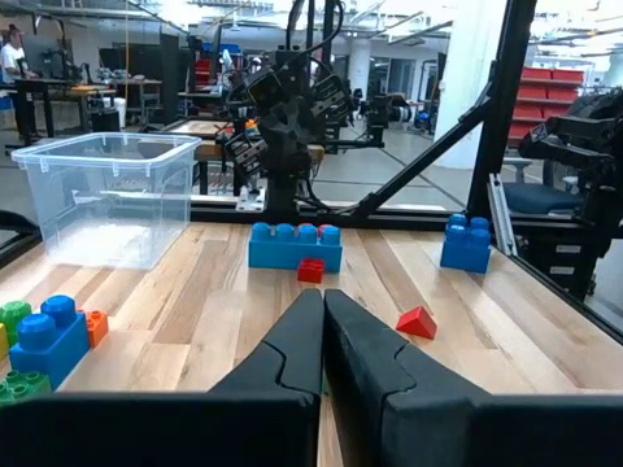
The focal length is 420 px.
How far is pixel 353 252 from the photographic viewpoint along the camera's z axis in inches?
25.78

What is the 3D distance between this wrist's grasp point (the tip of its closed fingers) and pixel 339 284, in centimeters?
44.1

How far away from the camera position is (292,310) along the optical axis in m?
0.091

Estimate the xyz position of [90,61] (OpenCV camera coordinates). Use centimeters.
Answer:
(-267.4, -207.9, 491.2)

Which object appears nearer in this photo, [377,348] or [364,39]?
[377,348]

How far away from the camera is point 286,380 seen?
0.061 meters

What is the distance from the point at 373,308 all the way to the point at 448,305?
9.5 centimetres

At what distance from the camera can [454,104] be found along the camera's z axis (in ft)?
16.431

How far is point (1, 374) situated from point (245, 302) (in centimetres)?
24.1

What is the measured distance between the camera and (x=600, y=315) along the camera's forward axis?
0.509 metres

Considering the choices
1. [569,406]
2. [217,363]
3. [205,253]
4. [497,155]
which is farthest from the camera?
[497,155]

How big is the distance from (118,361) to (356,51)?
5.003m

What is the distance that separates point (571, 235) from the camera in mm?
793

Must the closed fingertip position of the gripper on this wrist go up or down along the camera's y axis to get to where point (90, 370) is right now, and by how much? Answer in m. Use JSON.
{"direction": "down", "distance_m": 0.100}

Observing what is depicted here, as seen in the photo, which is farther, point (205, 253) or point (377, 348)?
point (205, 253)

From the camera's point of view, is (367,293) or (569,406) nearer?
(569,406)

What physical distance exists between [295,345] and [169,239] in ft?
1.908

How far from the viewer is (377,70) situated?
489.6 cm

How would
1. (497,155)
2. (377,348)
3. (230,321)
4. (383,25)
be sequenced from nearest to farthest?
(377,348) → (230,321) → (497,155) → (383,25)

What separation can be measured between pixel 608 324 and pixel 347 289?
11.54 inches

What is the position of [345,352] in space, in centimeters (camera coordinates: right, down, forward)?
(0.7, 2.3, 8.1)

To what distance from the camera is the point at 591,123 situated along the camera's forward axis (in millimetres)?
759

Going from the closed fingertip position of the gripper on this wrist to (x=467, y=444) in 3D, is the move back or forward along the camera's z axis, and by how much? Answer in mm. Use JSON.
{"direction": "back", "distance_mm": 69}

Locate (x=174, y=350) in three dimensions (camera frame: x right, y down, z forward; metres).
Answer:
(-0.130, 0.111, 0.390)

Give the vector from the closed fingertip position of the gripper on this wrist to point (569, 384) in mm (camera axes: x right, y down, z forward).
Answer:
(229, 117, 279)

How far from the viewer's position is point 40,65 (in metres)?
4.663

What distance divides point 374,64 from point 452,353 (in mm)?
4933
